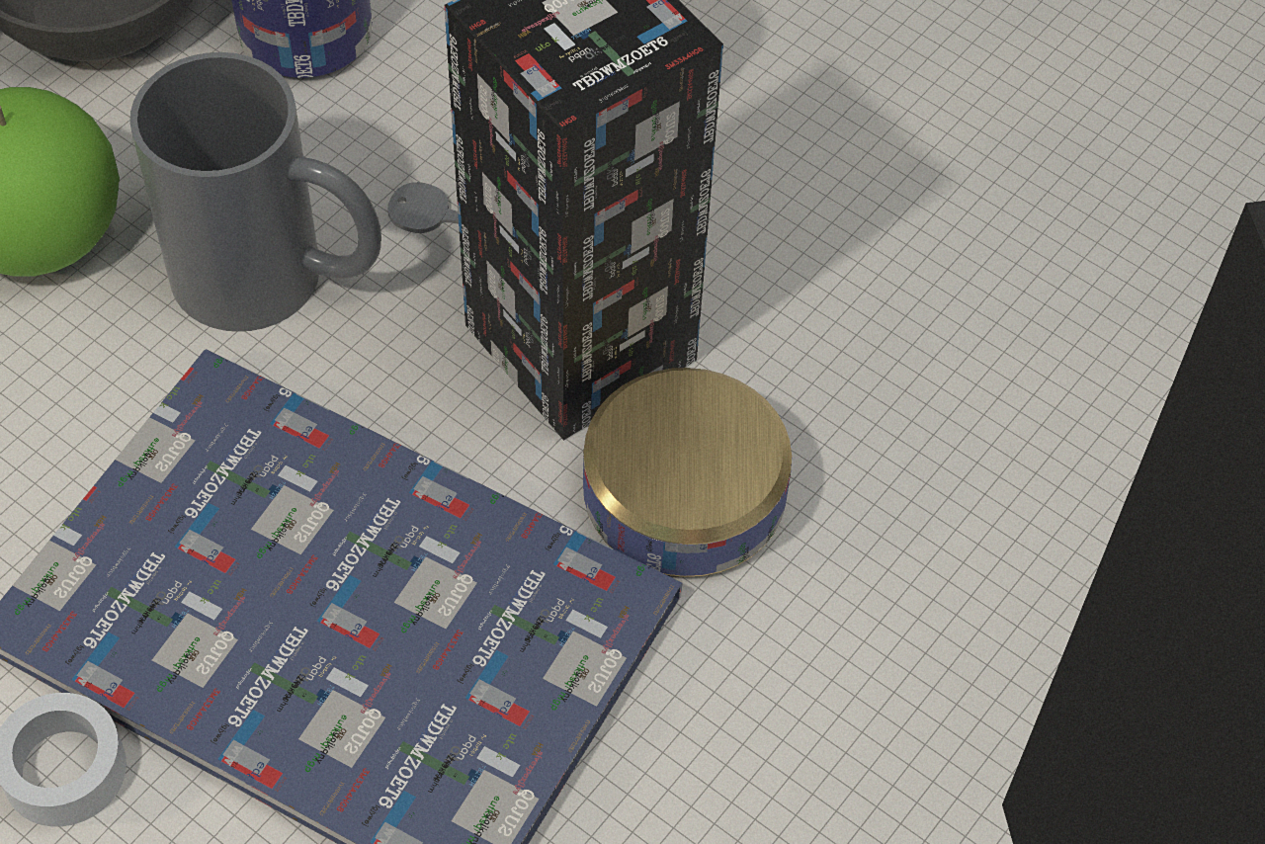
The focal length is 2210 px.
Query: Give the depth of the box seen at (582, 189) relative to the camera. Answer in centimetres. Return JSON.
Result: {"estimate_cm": 80.6}
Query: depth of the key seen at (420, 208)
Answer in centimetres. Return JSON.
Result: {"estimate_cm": 100.2}
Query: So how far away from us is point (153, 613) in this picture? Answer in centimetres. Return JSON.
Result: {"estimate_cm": 87.5}
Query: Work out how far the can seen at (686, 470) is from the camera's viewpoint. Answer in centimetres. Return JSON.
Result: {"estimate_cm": 89.0}
